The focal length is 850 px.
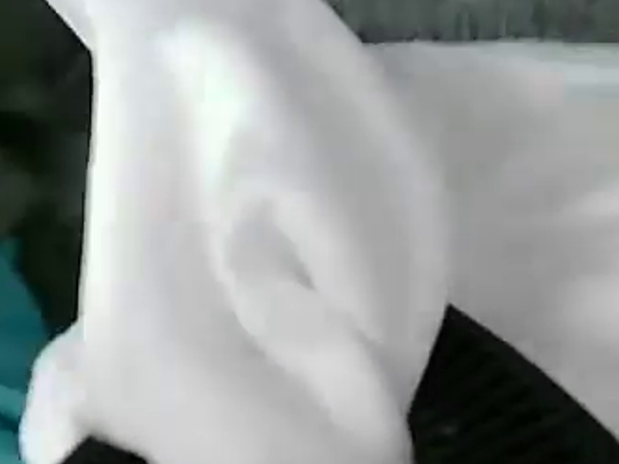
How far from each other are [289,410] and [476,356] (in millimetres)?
35

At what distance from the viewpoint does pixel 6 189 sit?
8.66 inches

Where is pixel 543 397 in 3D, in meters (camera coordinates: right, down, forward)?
(0.035, 0.025, 0.128)

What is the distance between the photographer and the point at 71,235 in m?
0.25

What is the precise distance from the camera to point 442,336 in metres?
0.15

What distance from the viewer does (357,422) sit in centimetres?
12.5

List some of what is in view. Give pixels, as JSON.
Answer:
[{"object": "white shirt", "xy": [248, 200]}]

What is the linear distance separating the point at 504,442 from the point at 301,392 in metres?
0.03

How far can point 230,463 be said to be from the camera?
0.12 m

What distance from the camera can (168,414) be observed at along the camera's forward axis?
12.1 cm

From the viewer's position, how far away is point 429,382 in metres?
0.14

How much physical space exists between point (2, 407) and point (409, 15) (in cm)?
14.3

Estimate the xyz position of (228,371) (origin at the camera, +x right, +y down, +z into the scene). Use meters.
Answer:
(-0.011, 0.019, 0.123)

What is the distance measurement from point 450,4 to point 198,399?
14.8cm

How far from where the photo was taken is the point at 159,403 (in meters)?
0.12
